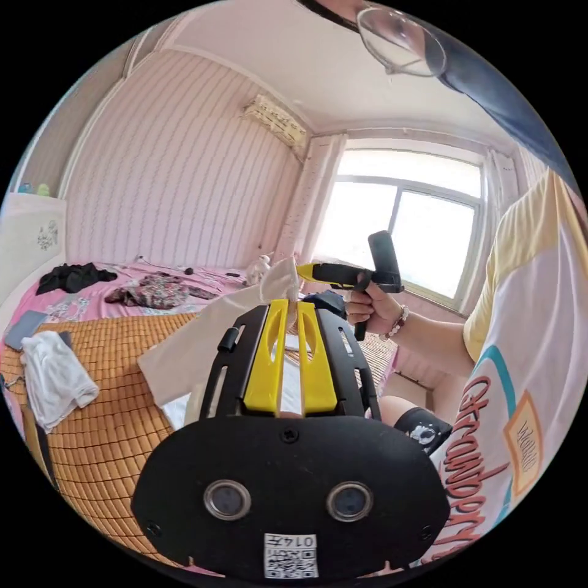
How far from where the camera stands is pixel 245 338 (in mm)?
86

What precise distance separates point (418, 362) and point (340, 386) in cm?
200.5

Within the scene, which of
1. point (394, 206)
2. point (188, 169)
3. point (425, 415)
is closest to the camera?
point (425, 415)

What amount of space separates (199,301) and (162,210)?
1.14 metres

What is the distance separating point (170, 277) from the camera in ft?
3.17

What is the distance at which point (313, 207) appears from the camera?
6.925 feet

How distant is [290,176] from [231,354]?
272.6 cm

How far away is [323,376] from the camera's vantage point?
7.1 cm

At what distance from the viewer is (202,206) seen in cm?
150.2

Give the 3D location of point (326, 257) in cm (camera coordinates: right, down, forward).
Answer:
(40.0, -55.2, 226.7)

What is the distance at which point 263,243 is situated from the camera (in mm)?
2312

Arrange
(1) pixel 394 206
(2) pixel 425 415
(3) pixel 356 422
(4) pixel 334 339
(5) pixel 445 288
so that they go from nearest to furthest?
(3) pixel 356 422
(4) pixel 334 339
(2) pixel 425 415
(5) pixel 445 288
(1) pixel 394 206

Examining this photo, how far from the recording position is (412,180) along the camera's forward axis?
1600 millimetres

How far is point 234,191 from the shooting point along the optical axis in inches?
66.44

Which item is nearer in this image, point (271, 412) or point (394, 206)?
point (271, 412)

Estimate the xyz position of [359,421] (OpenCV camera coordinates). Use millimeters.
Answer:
(22, 42, 48)

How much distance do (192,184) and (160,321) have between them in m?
1.49

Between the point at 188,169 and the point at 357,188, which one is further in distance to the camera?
the point at 357,188

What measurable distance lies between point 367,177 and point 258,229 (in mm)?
1696

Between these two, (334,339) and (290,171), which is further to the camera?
(290,171)

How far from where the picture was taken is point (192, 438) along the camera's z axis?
0.04m

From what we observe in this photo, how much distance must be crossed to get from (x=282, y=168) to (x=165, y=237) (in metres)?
1.73

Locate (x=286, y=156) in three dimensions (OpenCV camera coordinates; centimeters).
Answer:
(-14.8, -196.7, 191.4)
